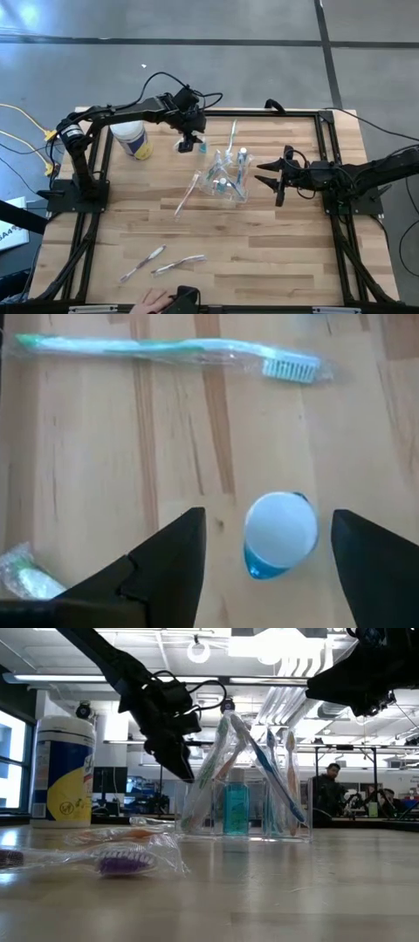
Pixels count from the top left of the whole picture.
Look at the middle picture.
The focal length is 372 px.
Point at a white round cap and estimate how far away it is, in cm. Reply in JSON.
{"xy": [278, 534], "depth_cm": 11.1}
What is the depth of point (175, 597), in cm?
7.2
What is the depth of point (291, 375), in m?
0.210
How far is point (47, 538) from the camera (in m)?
0.205
